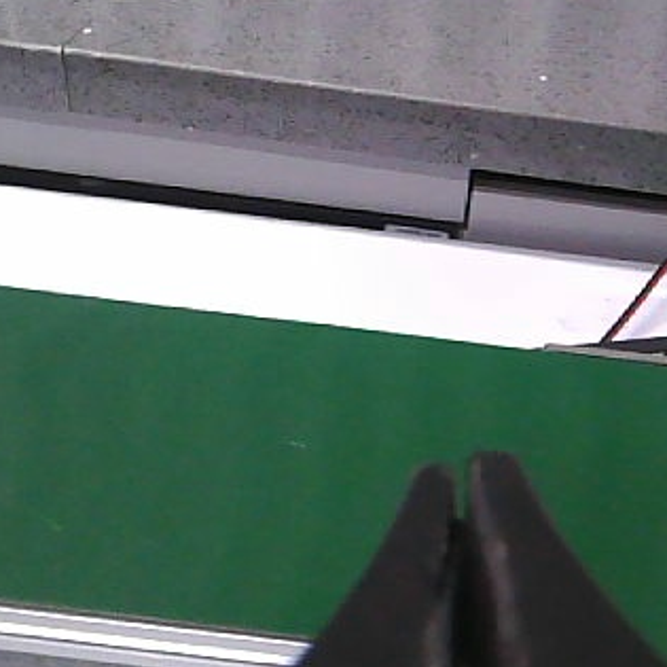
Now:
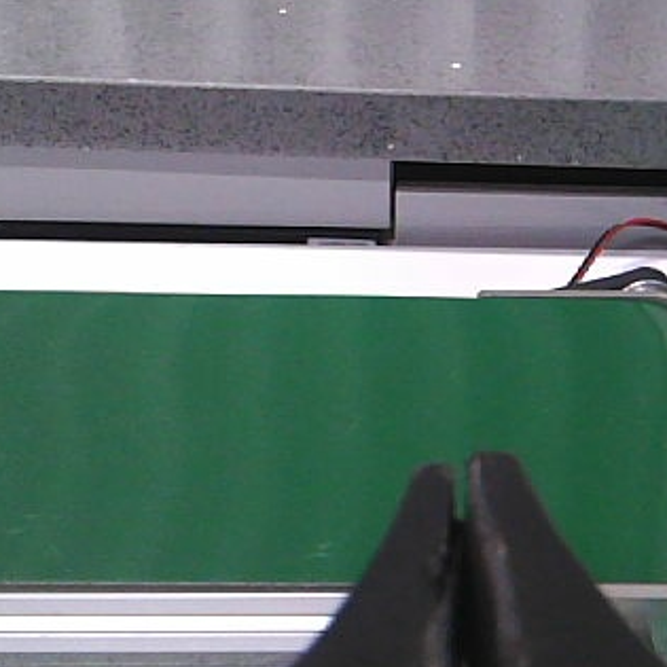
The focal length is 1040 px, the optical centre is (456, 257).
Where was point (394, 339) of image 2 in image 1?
[466, 390]
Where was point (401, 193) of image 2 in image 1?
[477, 193]
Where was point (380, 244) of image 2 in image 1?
[452, 237]
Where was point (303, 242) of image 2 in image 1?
[381, 228]
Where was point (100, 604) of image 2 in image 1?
[208, 639]
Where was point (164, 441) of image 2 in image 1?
[261, 480]
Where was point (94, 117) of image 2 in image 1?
[200, 101]
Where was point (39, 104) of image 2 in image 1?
[150, 85]
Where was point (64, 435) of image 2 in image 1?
[177, 464]
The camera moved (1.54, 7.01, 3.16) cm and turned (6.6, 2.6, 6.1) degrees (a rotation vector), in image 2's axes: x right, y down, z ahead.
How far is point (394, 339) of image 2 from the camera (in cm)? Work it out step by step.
Match in image 1: (466, 390)
Lens distortion: small
With the camera's turn undone = (466, 390) rotated by (-6.6, -2.6, -6.1) degrees = (439, 515)
Disparity in y = 515 - 339 = 176 px
Pixels from centre = 515 - 257 = 258 px
Depth = (focal length × move down - pixels from centre × move ahead) / disparity = (1040 × 7.01 - 258 × 3.16) / 176 = (7290.4 - 815.28) / 176 = 6475.12 / 176 = 36.8 cm
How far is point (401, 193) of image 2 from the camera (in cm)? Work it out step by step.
Match in image 1: (477, 193)
Lens distortion: small
With the camera's turn undone = (477, 193) rotated by (-6.6, -2.6, -6.1) degrees = (429, 313)
Disparity in y = 313 - 193 = 120 px
Pixels from centre = 313 - 257 = 56 px
Depth = (focal length × move down - pixels from centre × move ahead) / disparity = (1040 × 7.01 - 56 × 3.16) / 120 = (7290.4 - 176.96) / 120 = 7113.44 / 120 = 59.3 cm
